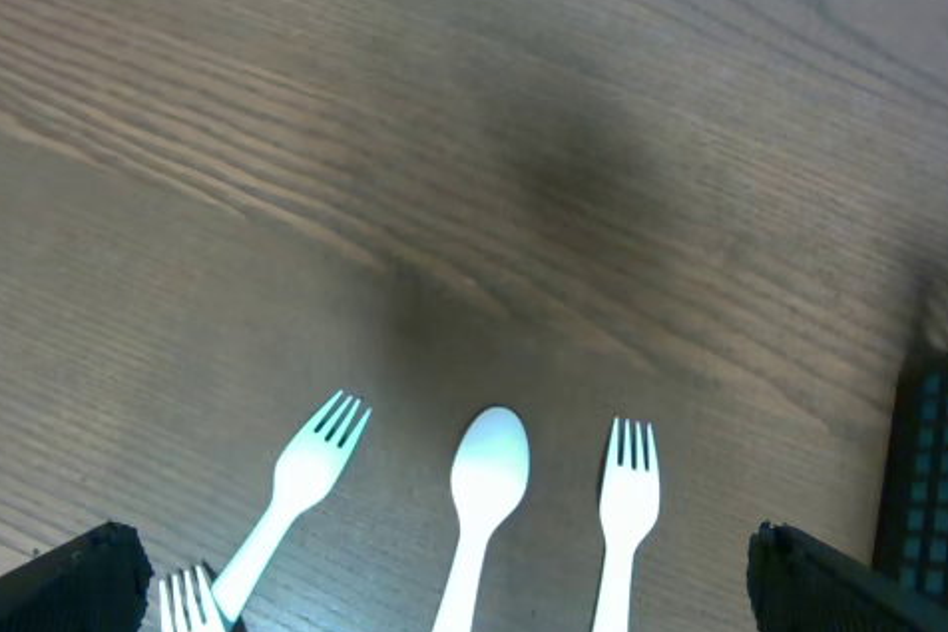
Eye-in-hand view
The along-axis distance from the fingertips to the white spoon works out to 6.3 inches.
The end effector reaches the fork at (200,619) with its fingertips after moving 3.9 inches left, 5.9 inches down and 4.5 inches forward.
Horizontally, the white spoon is offset from the gripper to the right.
